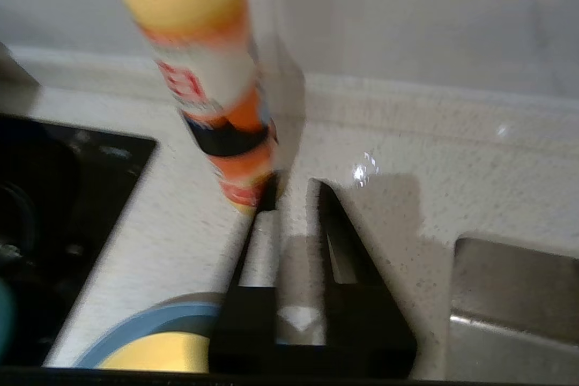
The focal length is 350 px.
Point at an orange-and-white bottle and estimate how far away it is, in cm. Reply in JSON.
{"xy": [195, 30], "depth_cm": 14.4}
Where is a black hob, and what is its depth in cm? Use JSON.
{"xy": [27, 219], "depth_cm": 33.6}
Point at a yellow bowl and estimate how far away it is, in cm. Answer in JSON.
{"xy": [165, 351], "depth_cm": 22.5}
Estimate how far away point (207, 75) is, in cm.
16.4
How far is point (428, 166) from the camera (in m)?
0.319
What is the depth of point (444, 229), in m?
0.288
